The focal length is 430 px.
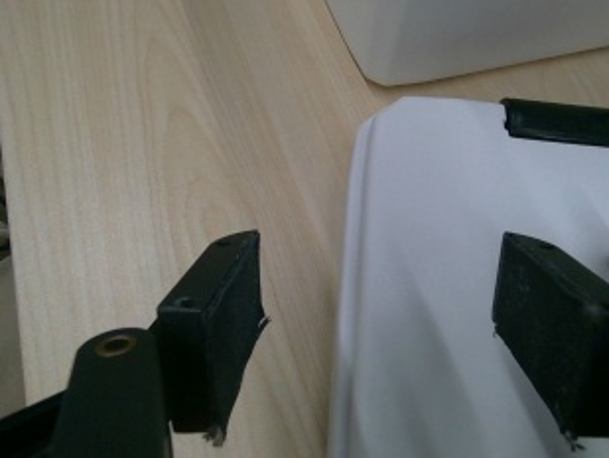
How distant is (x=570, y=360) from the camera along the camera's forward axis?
0.07 metres

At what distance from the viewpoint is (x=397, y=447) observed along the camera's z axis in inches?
4.37

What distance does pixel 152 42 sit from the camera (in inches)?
8.23

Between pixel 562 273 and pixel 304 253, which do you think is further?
pixel 304 253

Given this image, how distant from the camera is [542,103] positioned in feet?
0.52

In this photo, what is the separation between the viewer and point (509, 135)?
0.505 ft

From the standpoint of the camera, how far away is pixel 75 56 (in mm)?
205

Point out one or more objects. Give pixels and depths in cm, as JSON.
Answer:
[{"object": "lid", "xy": [472, 220], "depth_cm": 13.8}, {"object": "black latch", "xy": [590, 127], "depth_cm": 15.2}]

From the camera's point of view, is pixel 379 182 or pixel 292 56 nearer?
pixel 379 182

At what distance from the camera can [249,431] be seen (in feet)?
0.46

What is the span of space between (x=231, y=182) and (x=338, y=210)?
4.5 cm

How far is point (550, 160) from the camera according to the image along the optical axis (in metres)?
0.15

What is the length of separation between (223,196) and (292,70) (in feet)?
0.24

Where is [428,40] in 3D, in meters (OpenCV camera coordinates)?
(0.050, -0.075, 0.168)

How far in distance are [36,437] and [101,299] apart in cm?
9.7

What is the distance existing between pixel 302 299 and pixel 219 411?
8.5 cm

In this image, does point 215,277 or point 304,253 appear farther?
point 304,253

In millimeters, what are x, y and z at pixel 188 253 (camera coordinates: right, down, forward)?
(-43, 9, 165)
